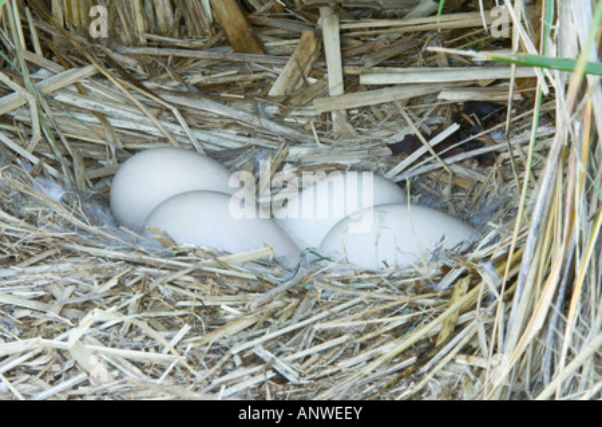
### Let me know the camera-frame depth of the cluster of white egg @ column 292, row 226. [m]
0.693 m.

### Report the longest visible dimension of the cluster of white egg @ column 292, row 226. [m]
0.199 m.

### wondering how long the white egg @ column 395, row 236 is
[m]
0.079 m.

